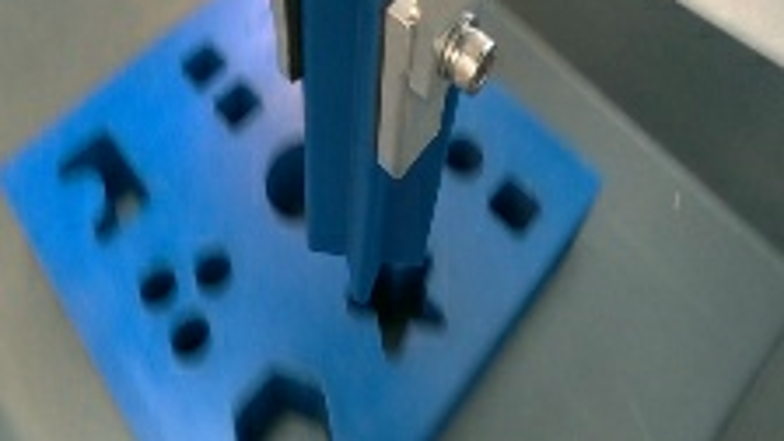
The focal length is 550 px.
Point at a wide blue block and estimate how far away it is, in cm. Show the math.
Pixel: (204, 306)
Edge pixels: (51, 126), (445, 416)
Apparent size = √((445 − 51)² + (416 − 126)²) = 489 px
True size ≈ 23.8 cm
Depth = focal length × true size ÷ apparent size = 550 × 23.8 ÷ 489 = 26.8 cm
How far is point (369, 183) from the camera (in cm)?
15.7
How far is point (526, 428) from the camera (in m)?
0.277
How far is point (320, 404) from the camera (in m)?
0.253
